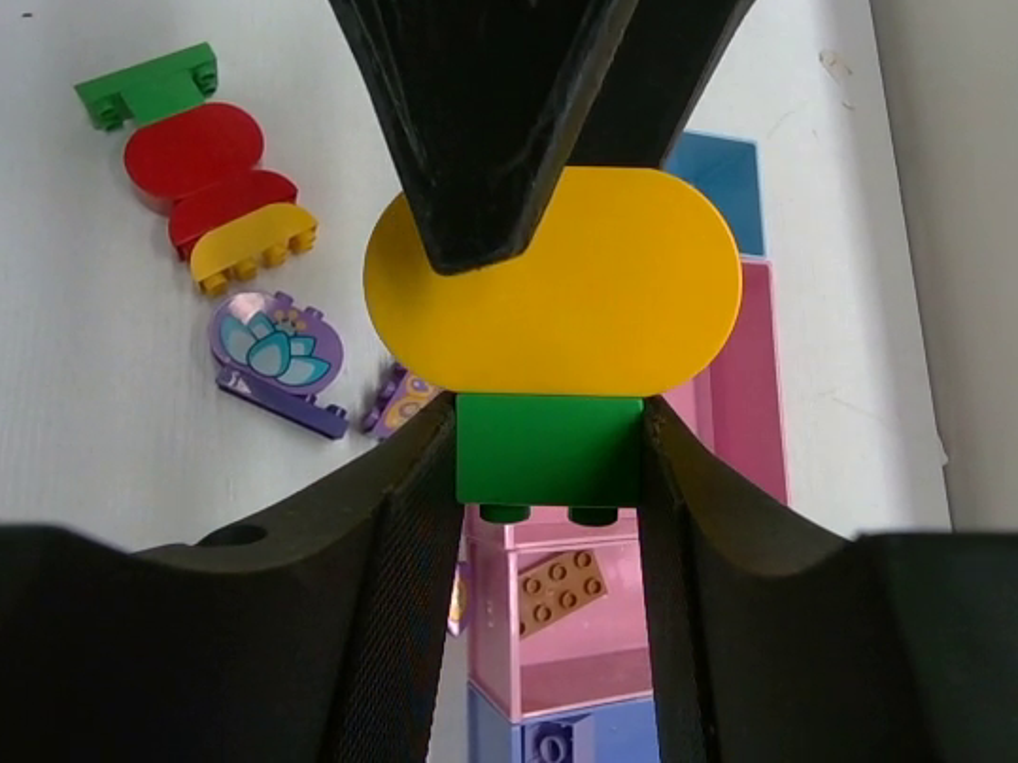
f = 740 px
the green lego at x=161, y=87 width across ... 2.8 cm.
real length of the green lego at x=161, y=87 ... 6.0 cm.
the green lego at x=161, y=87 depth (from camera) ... 35.2 cm.
